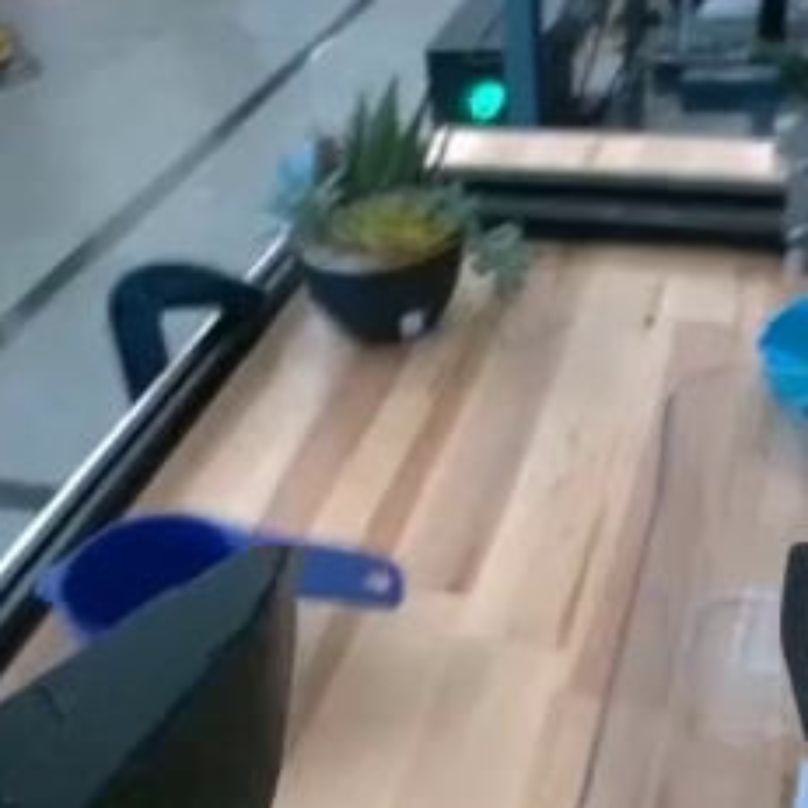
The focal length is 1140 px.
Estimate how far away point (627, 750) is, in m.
0.425
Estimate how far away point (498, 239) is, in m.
0.735
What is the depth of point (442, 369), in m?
0.653
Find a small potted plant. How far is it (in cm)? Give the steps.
Pixel: (386, 232)
Edges: (309, 140), (445, 300)
Span in pixels = √((445 − 309)² + (300 − 140)²) = 210 px
True span ≈ 12.3 cm
Depth = focal length × true span / span in pixels = 1140 × 12.3 / 210 = 66.8 cm
